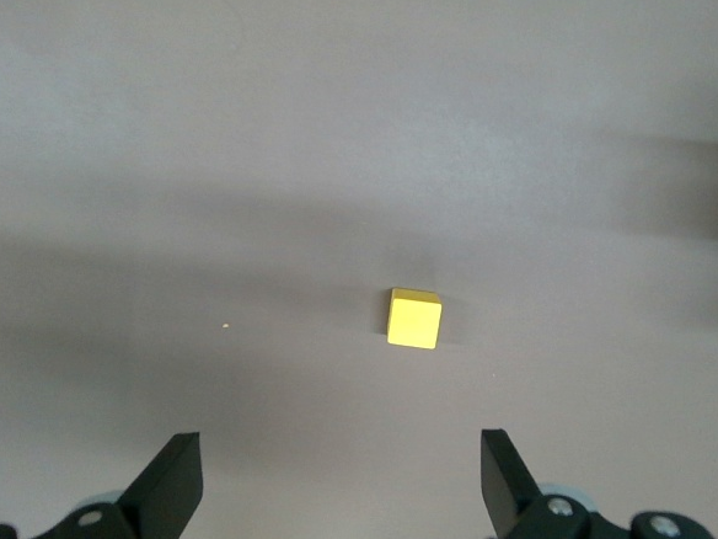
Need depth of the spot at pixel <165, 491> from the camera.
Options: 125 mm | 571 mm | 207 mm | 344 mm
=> 125 mm
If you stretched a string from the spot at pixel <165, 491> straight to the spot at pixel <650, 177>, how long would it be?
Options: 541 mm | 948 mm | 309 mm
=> 541 mm
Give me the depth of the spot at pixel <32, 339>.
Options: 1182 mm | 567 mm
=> 567 mm
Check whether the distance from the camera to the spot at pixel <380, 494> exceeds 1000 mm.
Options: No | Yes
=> No
